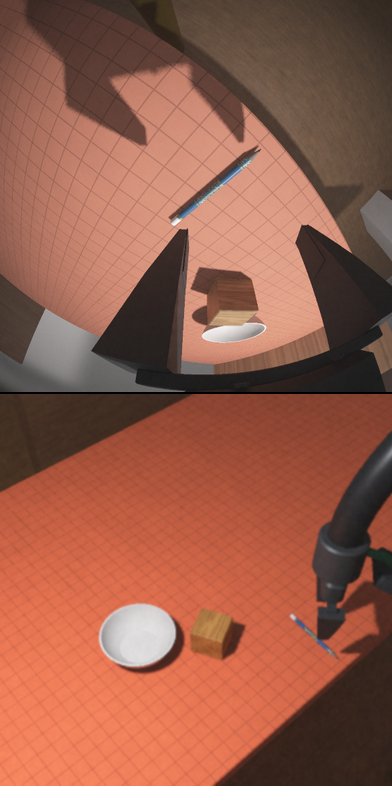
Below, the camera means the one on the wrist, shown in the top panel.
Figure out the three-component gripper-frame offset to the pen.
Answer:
Left: 0.017 metres, up: 0.002 metres, forward: 0.068 metres.
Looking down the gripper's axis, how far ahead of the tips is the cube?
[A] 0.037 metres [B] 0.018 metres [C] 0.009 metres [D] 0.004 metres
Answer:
[A] 0.037 metres
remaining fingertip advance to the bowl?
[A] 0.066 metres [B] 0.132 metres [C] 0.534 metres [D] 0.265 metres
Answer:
[A] 0.066 metres
